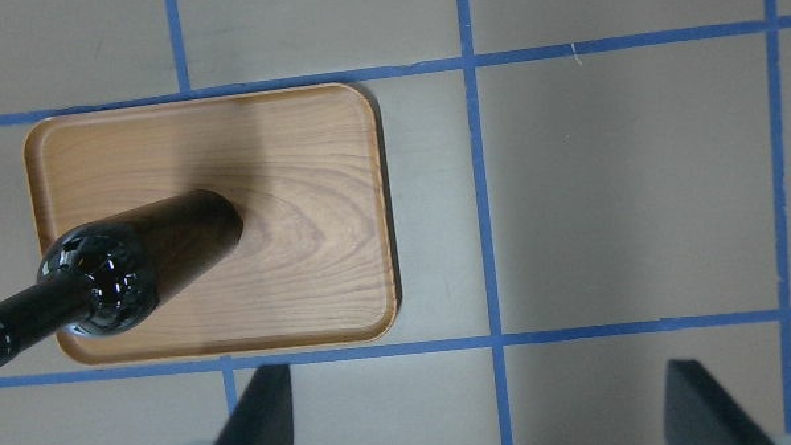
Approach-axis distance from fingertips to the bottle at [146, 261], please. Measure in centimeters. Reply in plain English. To be level with the bottle at [146, 261], the gripper must still advance 22.0 centimetres.
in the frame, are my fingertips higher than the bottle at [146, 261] No.
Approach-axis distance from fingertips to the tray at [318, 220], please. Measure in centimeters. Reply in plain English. To be level with the tray at [318, 220], the gripper must still advance 36.5 centimetres.
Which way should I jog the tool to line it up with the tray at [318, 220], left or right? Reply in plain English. From the hand's current position, the tray at [318, 220] is to the left.
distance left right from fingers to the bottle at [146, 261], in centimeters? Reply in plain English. Lining my fingers up with the bottle at [146, 261] takes a sideways move of 18.8 centimetres left.
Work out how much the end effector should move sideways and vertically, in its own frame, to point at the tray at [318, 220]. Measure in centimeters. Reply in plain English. The in-plane displacement from the gripper axis to the tray at [318, 220] amounts to 10.7 centimetres left and 3.6 centimetres down.
